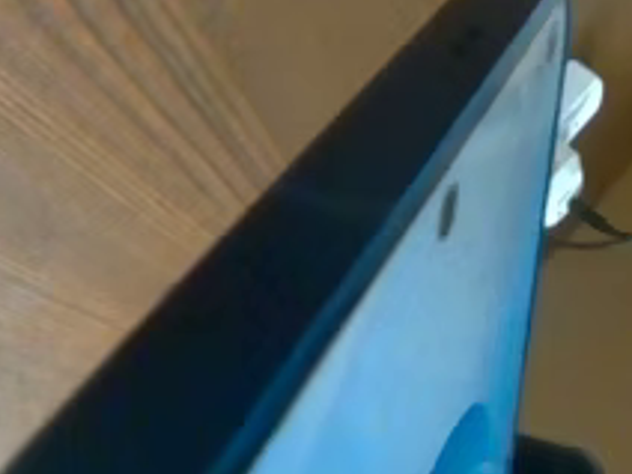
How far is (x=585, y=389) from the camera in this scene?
3.172 feet

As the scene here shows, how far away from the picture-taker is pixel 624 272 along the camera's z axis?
0.999 m

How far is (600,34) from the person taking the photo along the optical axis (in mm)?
656

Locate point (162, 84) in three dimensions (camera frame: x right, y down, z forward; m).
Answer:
(-0.052, -0.052, 0.340)

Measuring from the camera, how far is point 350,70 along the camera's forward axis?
1.401 feet

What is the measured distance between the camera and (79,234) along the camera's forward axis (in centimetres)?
36.1

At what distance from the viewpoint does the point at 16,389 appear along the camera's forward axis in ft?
1.314

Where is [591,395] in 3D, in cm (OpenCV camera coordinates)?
(28.1, 16.1, 96.4)

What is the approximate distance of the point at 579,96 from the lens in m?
0.633

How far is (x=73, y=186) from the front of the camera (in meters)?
0.342

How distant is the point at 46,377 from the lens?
41.1 cm

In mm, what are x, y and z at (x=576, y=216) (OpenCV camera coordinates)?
(277, -22, 999)
